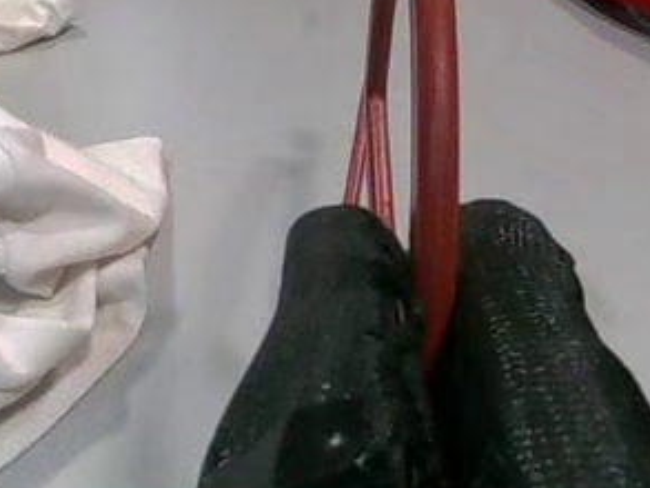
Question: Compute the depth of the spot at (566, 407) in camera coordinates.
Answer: 6.4 centimeters

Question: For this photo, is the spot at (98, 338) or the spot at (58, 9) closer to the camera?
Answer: the spot at (98, 338)

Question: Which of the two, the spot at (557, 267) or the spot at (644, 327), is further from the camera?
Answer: the spot at (644, 327)

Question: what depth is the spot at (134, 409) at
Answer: 24.9 centimeters

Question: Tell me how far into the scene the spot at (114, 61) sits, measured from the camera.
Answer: 44.5 centimeters

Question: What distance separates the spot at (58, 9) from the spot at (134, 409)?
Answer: 28.8 centimeters

